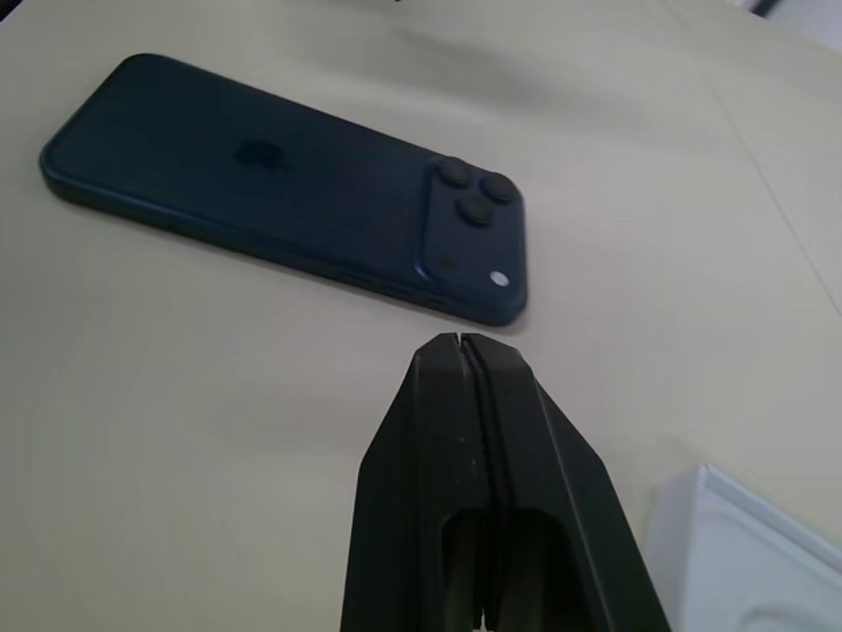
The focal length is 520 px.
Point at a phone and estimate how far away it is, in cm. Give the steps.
Position in the image: (408, 210)
Opposite edges: (73, 116), (525, 252)
Size in pixels = √((525 − 73)² + (252 − 116)²) = 472 px
Actual size ≈ 16.7 cm
Distance = focal length × actual size / size in pixels = 520 × 16.7 / 472 = 18.4 cm
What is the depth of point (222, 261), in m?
0.165
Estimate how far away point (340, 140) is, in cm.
20.8
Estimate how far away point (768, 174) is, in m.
0.327
